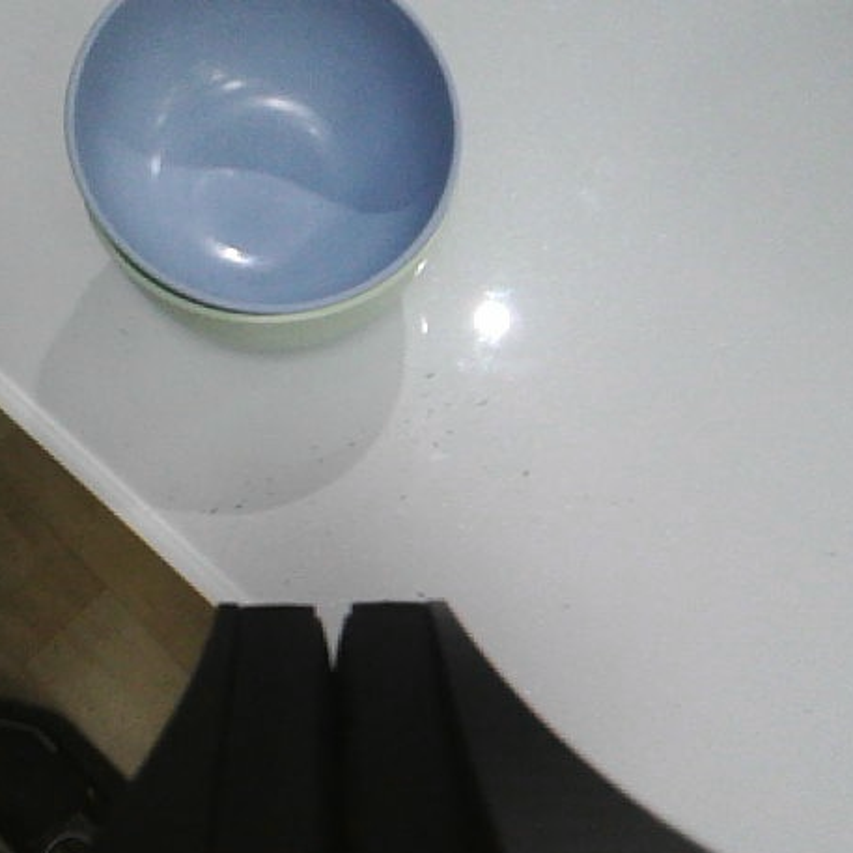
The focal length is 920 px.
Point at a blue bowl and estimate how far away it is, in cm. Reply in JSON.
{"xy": [262, 144], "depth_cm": 37.4}
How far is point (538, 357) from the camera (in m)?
0.365
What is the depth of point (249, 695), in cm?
9.3
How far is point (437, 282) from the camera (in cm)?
38.0
